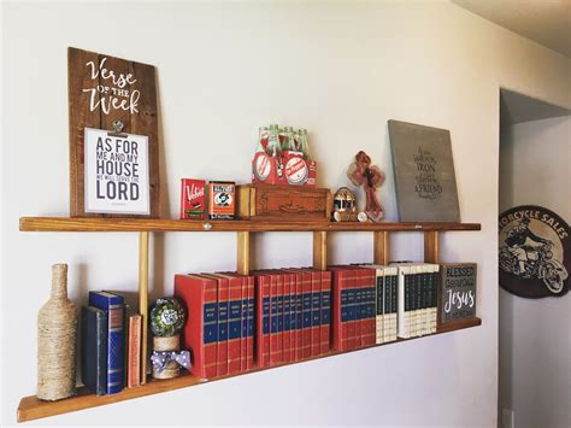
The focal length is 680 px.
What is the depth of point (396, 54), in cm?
229.7
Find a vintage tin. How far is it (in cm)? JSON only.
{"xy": [193, 199], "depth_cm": 175.6}
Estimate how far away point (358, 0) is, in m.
2.170
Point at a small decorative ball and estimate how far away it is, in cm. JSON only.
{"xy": [166, 317], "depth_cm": 168.2}
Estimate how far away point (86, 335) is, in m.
1.613
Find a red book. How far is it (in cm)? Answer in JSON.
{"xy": [199, 322], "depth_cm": 170.1}
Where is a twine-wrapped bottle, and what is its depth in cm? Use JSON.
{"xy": [57, 341], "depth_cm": 154.3}
